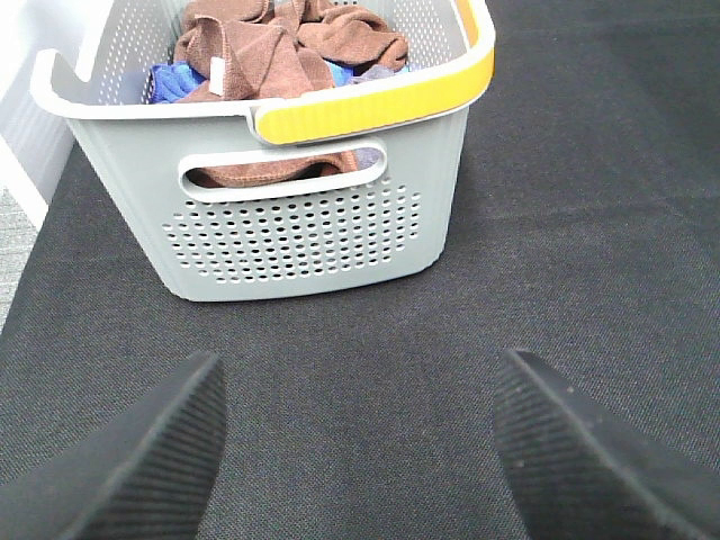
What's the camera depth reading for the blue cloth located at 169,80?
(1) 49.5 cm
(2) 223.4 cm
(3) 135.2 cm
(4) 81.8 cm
1
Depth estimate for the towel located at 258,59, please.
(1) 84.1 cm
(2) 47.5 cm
2
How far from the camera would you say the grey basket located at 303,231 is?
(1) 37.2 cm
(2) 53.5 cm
1
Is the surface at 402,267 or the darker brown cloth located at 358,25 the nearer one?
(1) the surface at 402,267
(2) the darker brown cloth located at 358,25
1
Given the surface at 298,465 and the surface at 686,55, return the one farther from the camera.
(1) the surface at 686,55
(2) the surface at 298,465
1
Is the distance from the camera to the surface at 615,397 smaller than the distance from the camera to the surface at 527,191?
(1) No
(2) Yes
2
